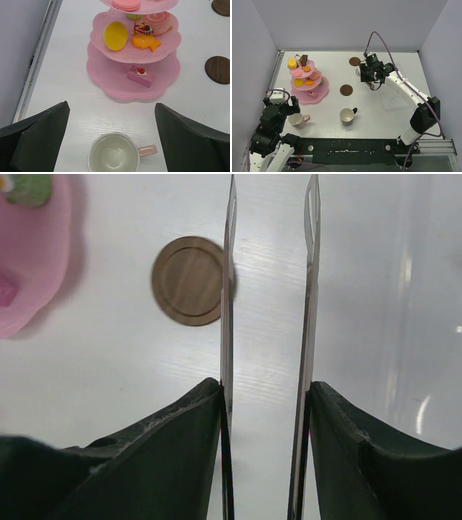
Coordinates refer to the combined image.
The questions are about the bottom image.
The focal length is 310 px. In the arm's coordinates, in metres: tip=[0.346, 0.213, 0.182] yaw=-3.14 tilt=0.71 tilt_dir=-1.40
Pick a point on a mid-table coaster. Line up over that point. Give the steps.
Mid-table coaster: pixel (186, 280)
Going straight down, the gripper lands at: (291, 333)
Offset right in the picture ≈ -0.106 m
Offset up in the picture ≈ 0.053 m
Picture right, in the arm's axes = (cos(yaw), sin(yaw)) = (cos(-3.14), sin(-3.14)) = (-1.000, -0.002)
Picture up, in the arm's axes = (-sin(yaw), cos(yaw)) = (0.002, -1.000)
Move = offset right · picture right + offset up · picture up = -0.106 · (-1.000, -0.002) + 0.053 · (0.002, -1.000) = (0.106, -0.053) m
Target = tip + move = (0.346, 0.213) + (0.106, -0.053) = (0.452, 0.160) m
Length of the move = √(0.106² + (-0.053)²) = 0.119 m
Lined up already (within 0.02 m)? 0.119 ≥ 0.02, so no
